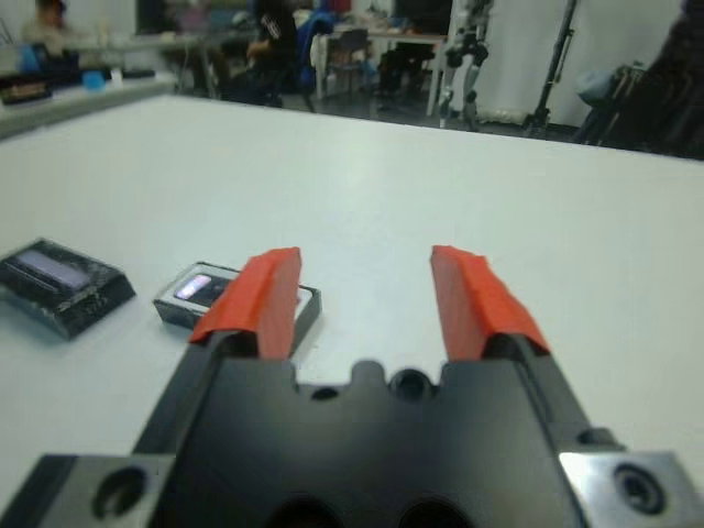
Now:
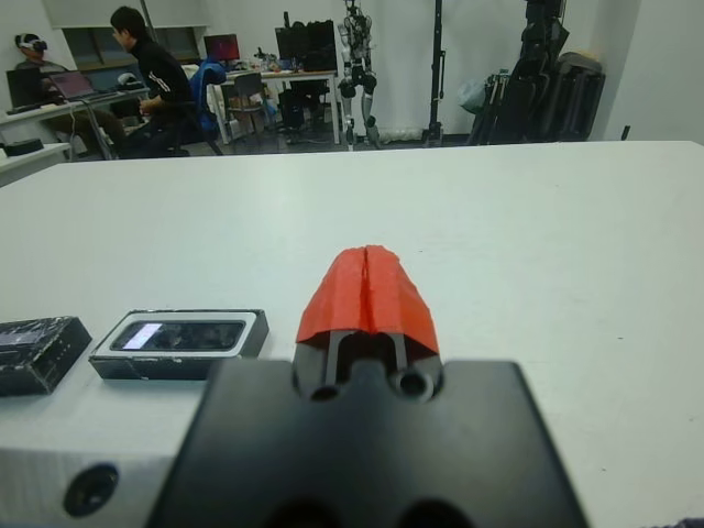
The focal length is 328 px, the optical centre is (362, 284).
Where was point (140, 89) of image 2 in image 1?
[250, 32]
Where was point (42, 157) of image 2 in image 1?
[152, 88]
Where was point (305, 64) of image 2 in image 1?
[415, 25]
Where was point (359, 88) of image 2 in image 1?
[467, 58]
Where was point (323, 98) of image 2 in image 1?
[426, 64]
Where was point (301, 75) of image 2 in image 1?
[409, 36]
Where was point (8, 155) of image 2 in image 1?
[123, 81]
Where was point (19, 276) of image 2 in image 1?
[111, 201]
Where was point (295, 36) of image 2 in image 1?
out of view
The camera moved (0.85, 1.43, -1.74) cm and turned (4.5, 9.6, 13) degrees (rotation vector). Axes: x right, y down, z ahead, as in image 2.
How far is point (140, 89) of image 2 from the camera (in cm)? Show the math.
Same point in image 1: (250, 32)
Lens distortion: small
Without the rotation = (250, 32) rotated by (-4.5, -9.6, -13) degrees = (138, 89)
Disparity in x = 138 - 140 = -2 px, too small to triangulate
Estimated depth ≈ 283.1 cm
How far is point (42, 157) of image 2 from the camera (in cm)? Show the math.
Same point in image 1: (152, 88)
Lens distortion: too large to triangulate
Estimated depth ≈ 100.8 cm
